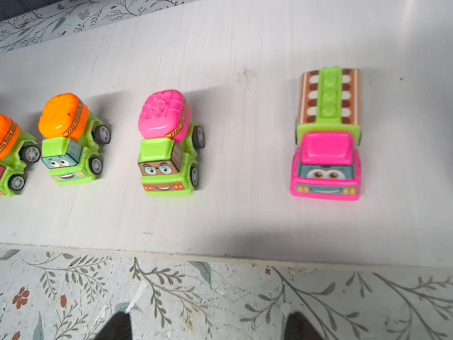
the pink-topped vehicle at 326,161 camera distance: 11.1 centimeters
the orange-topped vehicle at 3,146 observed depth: 18.8 centimeters
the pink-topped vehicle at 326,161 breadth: 2.6 centimeters
